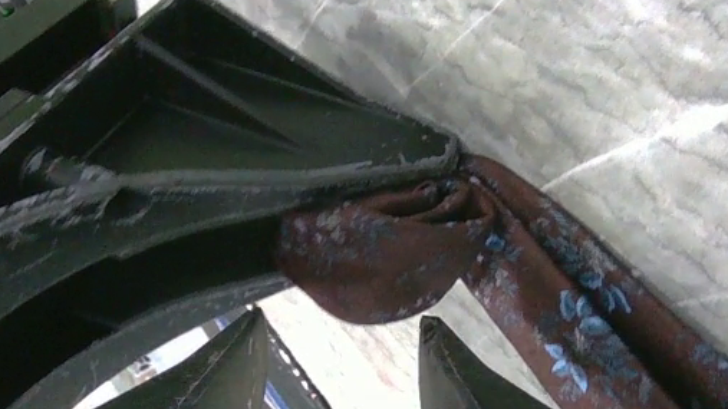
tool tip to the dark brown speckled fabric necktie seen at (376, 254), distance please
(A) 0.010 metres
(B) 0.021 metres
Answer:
(B)
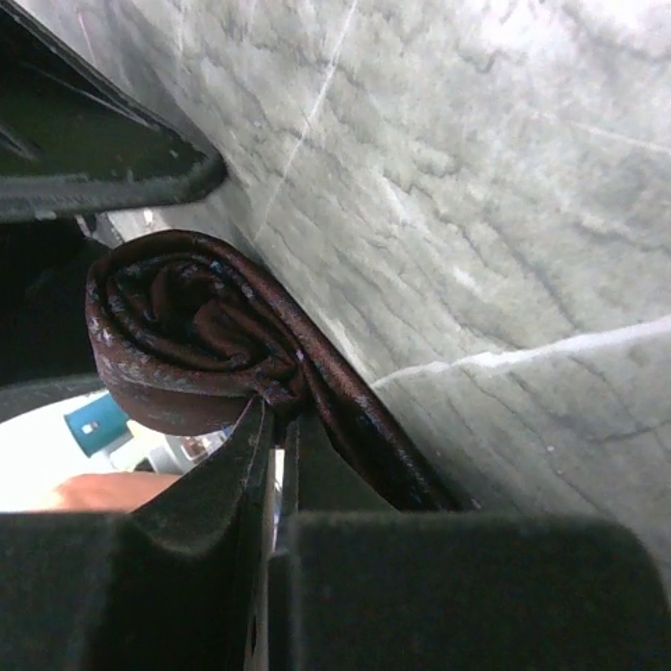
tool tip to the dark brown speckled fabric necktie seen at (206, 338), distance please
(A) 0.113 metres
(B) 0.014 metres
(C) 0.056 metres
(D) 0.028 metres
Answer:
(D)
